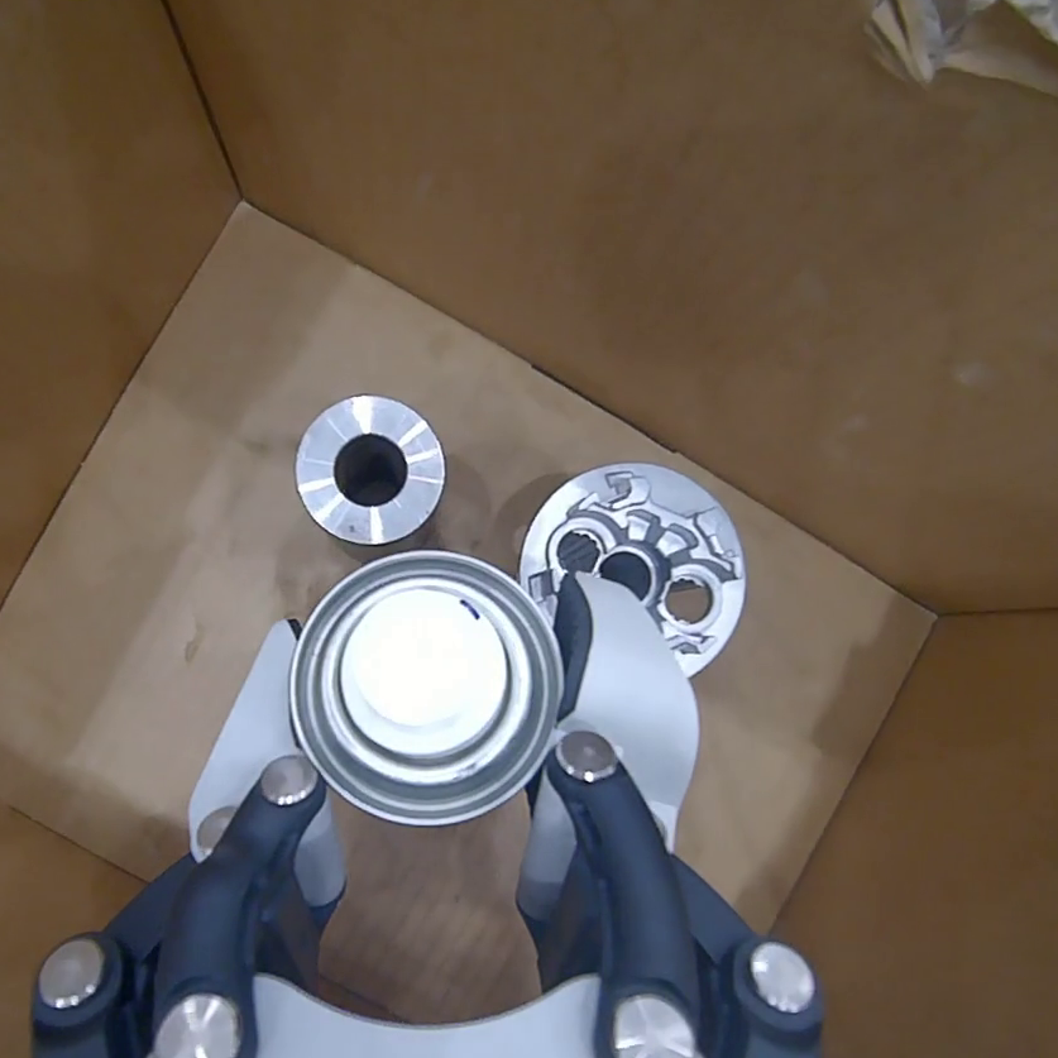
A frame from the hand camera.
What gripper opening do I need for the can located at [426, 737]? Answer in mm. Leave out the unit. 38
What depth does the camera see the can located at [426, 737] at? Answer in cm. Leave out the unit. 9.1
